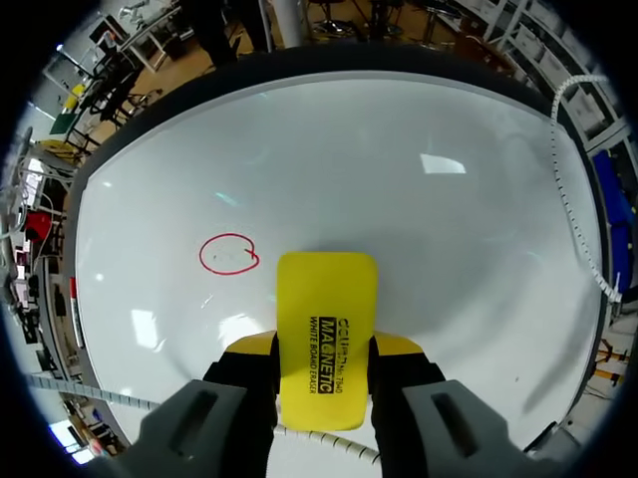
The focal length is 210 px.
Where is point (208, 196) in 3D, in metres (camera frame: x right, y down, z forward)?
(-0.088, -0.036, 0.140)

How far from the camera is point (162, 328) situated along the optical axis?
0.431 feet

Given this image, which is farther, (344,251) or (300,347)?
(344,251)

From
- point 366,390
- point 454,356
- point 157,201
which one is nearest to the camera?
point 366,390

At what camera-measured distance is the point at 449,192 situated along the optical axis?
127 millimetres

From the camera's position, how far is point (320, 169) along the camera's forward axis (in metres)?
0.135

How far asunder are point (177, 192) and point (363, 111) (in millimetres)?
167

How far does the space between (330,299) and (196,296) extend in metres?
0.106

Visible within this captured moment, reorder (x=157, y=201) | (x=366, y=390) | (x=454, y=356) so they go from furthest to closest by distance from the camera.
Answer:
(x=157, y=201) → (x=454, y=356) → (x=366, y=390)

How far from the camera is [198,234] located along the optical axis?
0.137m

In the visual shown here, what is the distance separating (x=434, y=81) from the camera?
139 mm

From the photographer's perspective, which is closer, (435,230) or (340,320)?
(340,320)

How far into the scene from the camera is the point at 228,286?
131mm

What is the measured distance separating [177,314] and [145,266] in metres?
0.059

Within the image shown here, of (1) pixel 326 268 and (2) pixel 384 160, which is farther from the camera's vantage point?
(2) pixel 384 160

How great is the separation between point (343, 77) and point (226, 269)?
0.188m

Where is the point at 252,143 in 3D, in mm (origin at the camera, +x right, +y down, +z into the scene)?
(-55, -77, 143)

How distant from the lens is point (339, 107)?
141 mm

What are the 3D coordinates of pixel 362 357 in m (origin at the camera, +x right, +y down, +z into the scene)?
(0.018, 0.052, 0.085)

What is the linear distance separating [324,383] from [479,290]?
0.120m

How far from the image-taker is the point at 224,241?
5.31 inches

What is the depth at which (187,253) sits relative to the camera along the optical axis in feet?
0.448

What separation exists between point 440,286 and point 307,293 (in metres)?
0.088
